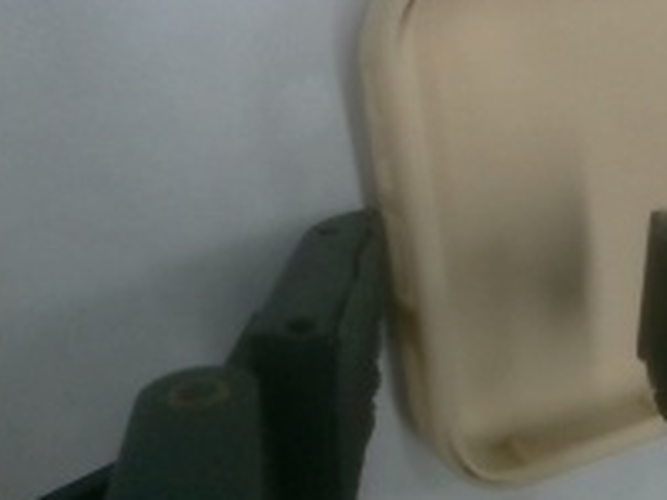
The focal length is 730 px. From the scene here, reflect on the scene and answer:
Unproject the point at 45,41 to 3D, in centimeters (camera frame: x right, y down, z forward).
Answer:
(-3.4, -2.5, 9.1)

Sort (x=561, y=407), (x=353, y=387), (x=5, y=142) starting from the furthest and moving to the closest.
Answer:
(x=561, y=407) → (x=5, y=142) → (x=353, y=387)

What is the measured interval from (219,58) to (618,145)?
0.061 meters

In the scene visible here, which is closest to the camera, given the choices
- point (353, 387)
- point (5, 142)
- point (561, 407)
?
point (353, 387)

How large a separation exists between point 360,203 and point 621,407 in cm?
5.9

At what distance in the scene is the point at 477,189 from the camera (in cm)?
10.7

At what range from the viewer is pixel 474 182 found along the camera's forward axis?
4.20 inches

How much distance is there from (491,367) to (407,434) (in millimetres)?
17

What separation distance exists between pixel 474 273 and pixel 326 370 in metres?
0.050

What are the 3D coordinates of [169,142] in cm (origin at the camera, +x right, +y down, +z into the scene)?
(-2.1, -1.4, 9.7)

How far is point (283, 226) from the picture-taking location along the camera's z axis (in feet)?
0.339

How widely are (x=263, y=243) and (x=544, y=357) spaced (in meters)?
0.050

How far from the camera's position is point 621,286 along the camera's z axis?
0.381 ft

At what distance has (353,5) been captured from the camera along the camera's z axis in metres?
0.096

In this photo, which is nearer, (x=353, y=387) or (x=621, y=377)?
(x=353, y=387)

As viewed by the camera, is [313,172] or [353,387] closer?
[353,387]

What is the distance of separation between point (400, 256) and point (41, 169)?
0.047m

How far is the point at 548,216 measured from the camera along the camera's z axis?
0.110m

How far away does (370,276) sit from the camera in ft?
0.272

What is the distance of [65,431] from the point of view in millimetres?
106

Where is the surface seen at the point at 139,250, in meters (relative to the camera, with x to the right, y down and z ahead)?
(-0.025, 0.000, 0.101)

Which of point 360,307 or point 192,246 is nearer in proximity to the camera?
point 360,307

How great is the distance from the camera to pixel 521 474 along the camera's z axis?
114 millimetres
